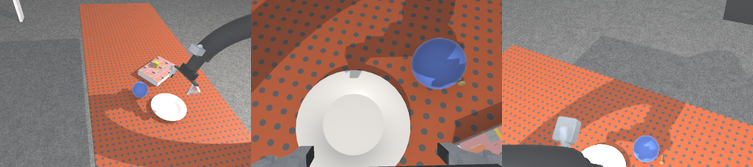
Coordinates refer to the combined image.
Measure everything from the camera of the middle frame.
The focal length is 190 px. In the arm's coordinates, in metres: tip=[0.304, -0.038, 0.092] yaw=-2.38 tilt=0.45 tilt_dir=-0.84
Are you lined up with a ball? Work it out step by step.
Ball: pixel (439, 63)
Spot straight below the gripper: (369, 153)
Offset right in the picture: about 0.081 m
Offset up in the picture: about 0.094 m
Picture right, in the arm's axes = (cos(yaw), sin(yaw)) = (cos(-2.38), sin(-2.38)) = (-0.724, -0.690)
Picture up, in the arm's axes = (-sin(yaw), cos(yaw)) = (0.690, -0.724)
Move = offset right * picture right + offset up * picture up = 0.081 * (-0.724, -0.690) + 0.094 * (0.690, -0.724) = (0.006, -0.124) m
Target = tip + move = (0.304, -0.038) + (0.006, -0.124) = (0.310, -0.162) m
Length of the move = sqrt(0.006^2 + (-0.124)^2) = 0.124 m
Lined up (within 0.02 m)? 0.124 >= 0.02, so no
